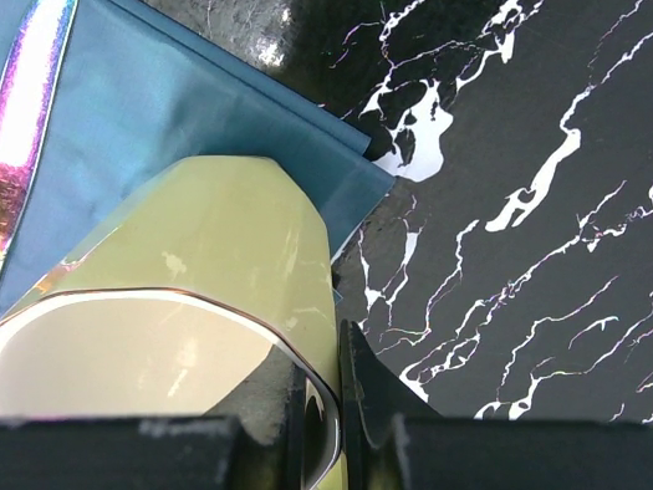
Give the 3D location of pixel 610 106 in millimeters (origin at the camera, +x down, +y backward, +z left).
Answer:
(-53, -186, -109)

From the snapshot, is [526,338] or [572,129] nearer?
[572,129]

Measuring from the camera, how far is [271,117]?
0.608 feet

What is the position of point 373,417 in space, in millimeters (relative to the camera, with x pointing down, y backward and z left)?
(27, -76, -7)

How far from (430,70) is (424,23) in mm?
16

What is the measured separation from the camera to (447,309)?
0.236 m

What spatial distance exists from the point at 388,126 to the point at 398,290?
3.10 inches

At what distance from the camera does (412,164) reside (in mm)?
199

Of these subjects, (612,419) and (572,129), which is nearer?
(572,129)

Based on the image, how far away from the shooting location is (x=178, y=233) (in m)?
0.118

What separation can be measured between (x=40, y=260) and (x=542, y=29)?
228 mm

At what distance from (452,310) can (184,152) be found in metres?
0.142

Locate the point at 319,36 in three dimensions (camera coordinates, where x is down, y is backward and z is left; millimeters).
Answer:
(-74, -176, 3)

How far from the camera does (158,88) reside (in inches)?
7.18

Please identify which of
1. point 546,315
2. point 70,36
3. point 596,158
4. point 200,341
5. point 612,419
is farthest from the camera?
point 612,419

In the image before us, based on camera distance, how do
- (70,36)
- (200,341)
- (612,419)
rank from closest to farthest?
(200,341) < (70,36) < (612,419)

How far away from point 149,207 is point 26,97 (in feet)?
0.310

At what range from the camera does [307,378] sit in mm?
106

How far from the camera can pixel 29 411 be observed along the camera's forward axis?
118mm

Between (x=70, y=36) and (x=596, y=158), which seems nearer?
(x=70, y=36)

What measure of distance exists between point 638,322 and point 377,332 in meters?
0.131

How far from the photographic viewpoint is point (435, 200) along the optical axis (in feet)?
0.679

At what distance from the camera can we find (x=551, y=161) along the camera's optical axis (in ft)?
0.649
